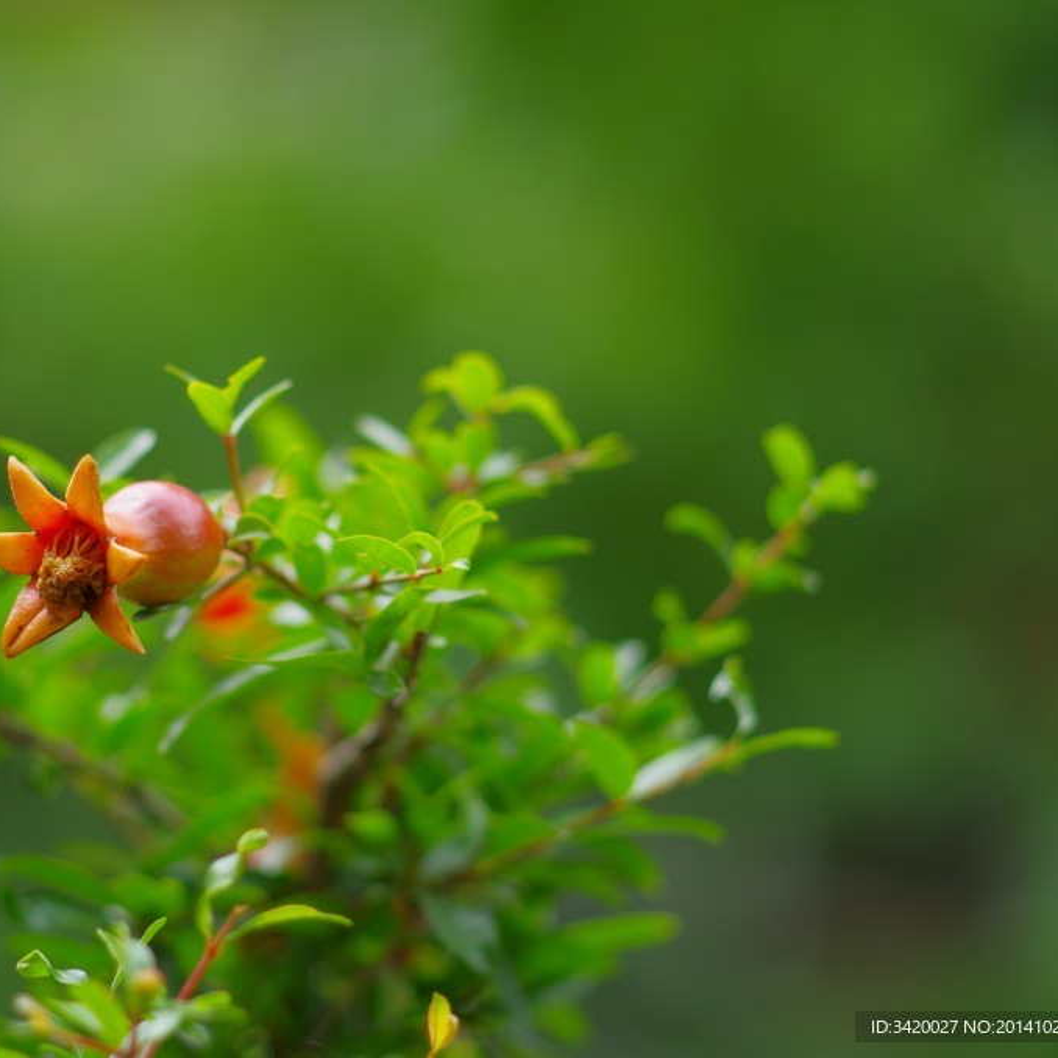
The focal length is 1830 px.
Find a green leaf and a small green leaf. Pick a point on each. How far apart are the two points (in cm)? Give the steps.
Green leaf: pixel (42, 876), depth ~ 33.2 cm
Small green leaf: pixel (287, 918), depth ~ 27.1 cm
Offset in the image plane ~ 4.9 cm
Depth offset = 33.2 - 27.1 = 6.1 cm
Straight-line distance = sqrt(offset in the image plane**2 + depth offset**2) = sqrt(4.9**2 + 6.1**2) = 7.8 cm
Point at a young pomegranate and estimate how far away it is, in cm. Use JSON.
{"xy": [97, 551], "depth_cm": 27.0}
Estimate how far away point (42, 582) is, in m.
0.27
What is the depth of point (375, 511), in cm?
29.9
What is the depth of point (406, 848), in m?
0.34
